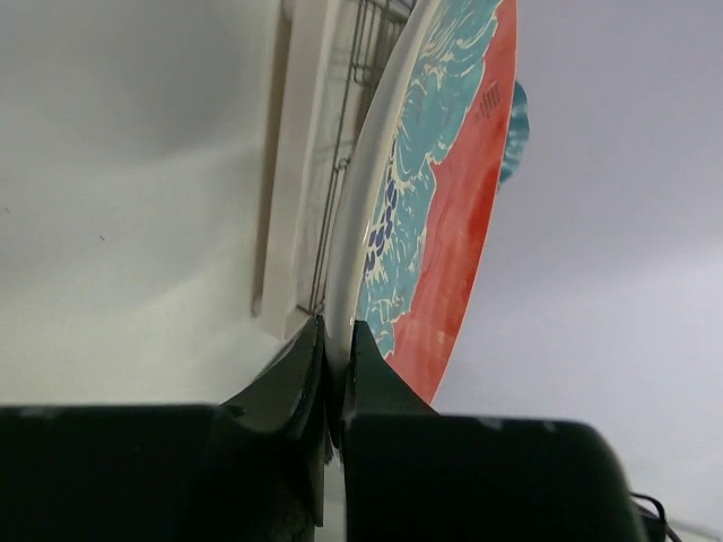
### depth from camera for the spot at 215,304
Approx. 442 millimeters

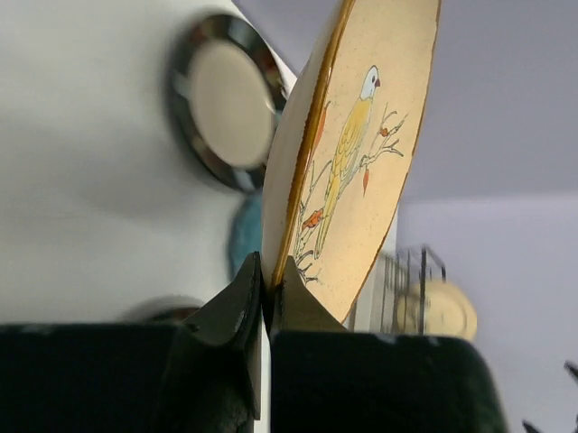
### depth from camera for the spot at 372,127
Approx. 191 millimeters

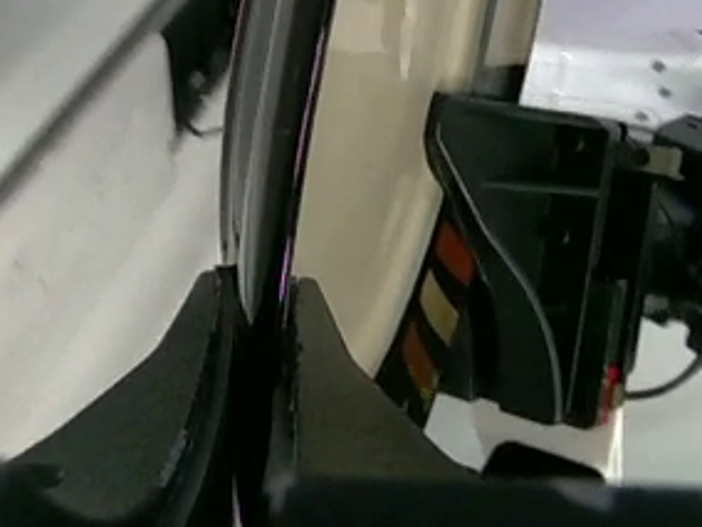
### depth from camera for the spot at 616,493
Approx. 35 millimeters

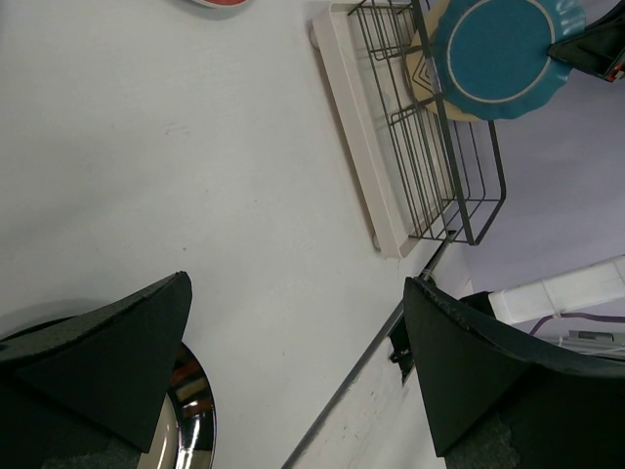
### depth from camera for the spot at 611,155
Approx. 668 millimeters

